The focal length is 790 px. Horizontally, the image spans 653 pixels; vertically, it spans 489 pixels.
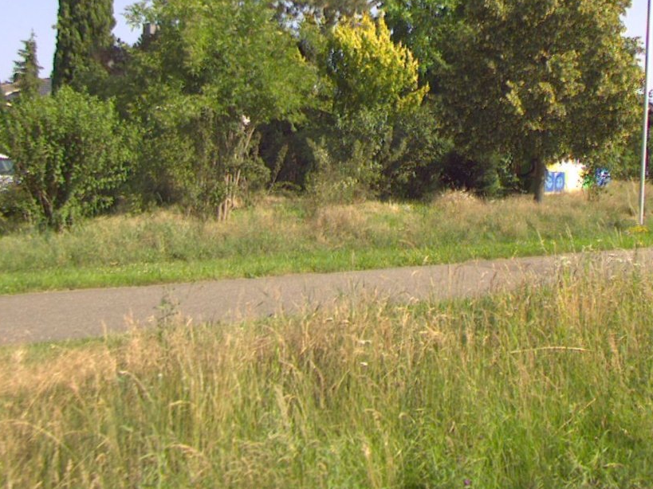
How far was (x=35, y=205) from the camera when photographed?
12.2 m

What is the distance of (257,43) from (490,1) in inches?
304

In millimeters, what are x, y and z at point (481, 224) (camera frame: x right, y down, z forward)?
(2778, -360, 14352)

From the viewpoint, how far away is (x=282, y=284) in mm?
8477

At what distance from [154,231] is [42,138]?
2743 millimetres

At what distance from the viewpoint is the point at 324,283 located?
8.77m

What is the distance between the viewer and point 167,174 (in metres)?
17.2

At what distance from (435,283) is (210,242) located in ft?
10.8

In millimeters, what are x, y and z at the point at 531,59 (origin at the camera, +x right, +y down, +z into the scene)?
(5849, -5090, 22376)

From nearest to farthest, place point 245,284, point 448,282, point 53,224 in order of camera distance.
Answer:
point 245,284
point 448,282
point 53,224

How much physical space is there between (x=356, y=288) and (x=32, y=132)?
244 inches

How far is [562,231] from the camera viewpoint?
15.1 meters

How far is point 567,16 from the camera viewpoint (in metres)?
19.0

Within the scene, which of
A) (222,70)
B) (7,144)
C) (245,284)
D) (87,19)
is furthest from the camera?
(87,19)

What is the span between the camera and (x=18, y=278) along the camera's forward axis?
7.93m

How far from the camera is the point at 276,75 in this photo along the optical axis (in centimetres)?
1443

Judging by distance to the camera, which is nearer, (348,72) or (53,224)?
(53,224)

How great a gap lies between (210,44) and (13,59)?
16654 millimetres

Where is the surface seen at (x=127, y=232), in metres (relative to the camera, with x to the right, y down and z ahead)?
(-2.60, -0.15, 10.27)

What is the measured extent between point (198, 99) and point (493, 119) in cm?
1034

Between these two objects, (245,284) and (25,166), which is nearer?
(245,284)

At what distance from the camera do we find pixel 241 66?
13953mm

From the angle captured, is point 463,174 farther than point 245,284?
Yes
